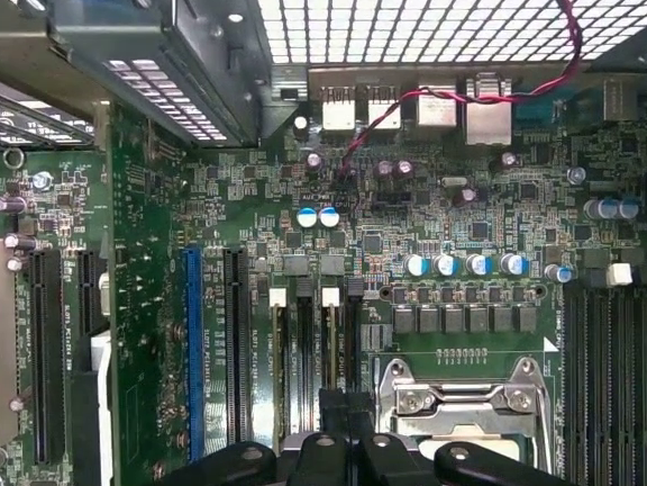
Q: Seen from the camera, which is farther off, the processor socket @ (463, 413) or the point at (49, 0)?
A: the processor socket @ (463, 413)
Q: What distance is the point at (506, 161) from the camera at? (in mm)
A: 180 millimeters
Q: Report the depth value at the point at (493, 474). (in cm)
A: 9.9 centimeters
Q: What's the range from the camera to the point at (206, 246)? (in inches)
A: 7.5 inches
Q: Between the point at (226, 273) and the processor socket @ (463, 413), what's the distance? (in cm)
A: 11.5 centimeters
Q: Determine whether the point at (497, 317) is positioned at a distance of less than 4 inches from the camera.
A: nope
